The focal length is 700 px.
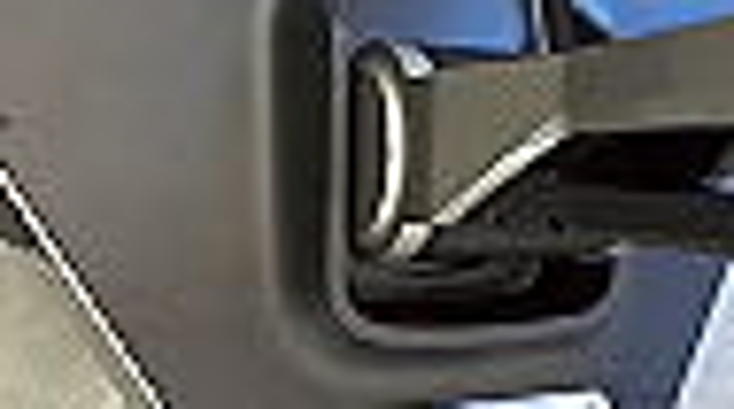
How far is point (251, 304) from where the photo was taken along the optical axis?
1.303ft

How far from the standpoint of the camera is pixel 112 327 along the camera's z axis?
1.213 ft

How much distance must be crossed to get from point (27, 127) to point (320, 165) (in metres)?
0.158

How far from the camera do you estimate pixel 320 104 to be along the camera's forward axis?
392 mm

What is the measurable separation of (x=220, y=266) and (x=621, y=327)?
29.7 cm

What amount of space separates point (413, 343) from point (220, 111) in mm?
176

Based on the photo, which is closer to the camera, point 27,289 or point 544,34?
point 544,34

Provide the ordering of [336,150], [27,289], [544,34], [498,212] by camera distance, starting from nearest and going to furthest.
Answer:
[498,212] < [336,150] < [544,34] < [27,289]

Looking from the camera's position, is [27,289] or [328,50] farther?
[27,289]

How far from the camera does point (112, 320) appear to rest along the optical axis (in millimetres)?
370

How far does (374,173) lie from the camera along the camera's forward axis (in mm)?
370

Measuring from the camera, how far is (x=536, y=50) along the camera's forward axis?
0.537 meters

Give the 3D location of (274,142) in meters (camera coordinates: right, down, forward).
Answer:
(-0.054, -0.036, 0.406)

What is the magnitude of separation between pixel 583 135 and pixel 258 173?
18.1cm

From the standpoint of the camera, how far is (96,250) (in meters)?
0.371

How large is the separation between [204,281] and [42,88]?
13.6 cm

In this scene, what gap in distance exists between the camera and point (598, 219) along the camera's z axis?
0.991ft

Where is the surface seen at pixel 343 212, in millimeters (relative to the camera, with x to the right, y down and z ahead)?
(-13, 4, 389)

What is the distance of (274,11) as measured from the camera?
1.364 feet

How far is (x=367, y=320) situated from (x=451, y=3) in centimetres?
24.8

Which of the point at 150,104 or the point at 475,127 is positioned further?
the point at 150,104

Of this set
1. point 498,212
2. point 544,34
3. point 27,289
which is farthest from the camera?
point 27,289

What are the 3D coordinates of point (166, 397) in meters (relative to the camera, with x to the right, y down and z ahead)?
(-0.110, 0.106, 0.377)
